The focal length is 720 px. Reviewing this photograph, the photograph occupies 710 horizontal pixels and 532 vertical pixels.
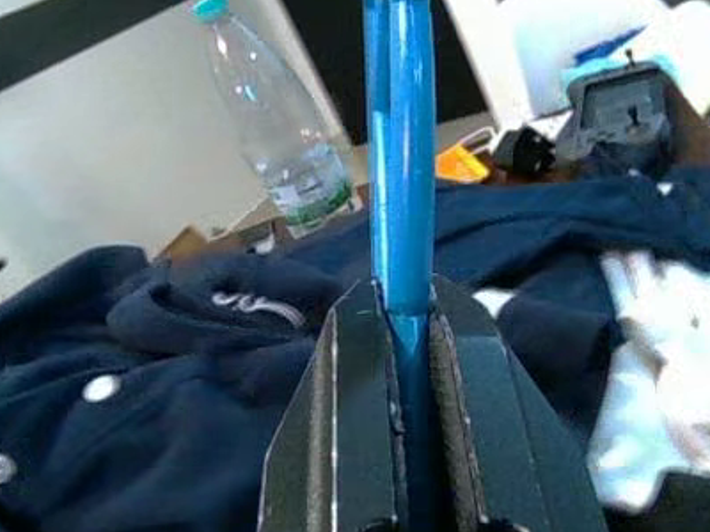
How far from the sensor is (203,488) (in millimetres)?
232

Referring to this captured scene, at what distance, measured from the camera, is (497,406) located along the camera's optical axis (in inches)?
3.05

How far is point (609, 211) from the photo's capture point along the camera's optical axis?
1.373ft

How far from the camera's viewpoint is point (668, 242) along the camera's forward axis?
16.00 inches

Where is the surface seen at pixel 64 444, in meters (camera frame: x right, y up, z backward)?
(-0.100, -0.061, -0.251)

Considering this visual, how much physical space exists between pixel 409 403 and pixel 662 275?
1.055ft

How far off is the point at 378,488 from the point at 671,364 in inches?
10.94

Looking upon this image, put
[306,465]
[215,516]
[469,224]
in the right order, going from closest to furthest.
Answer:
[306,465]
[215,516]
[469,224]

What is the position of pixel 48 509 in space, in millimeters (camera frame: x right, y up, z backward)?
(-103, -81, -247)

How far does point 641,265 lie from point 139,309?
0.249m

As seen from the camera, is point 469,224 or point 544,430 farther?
point 469,224

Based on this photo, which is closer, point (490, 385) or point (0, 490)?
point (490, 385)

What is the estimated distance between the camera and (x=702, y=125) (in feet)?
2.115

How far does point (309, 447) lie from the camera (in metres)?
0.076

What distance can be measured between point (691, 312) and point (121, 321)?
26.1 centimetres

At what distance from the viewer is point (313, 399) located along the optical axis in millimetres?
81

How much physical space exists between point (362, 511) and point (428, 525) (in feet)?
0.044

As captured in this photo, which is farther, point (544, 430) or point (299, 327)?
point (299, 327)

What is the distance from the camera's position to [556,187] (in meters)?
0.453

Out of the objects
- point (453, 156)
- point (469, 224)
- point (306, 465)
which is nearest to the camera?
point (306, 465)

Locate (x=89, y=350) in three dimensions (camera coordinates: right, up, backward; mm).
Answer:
(-114, -36, -311)

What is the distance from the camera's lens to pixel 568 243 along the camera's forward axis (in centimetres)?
36.3

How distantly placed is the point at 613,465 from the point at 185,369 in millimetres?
158
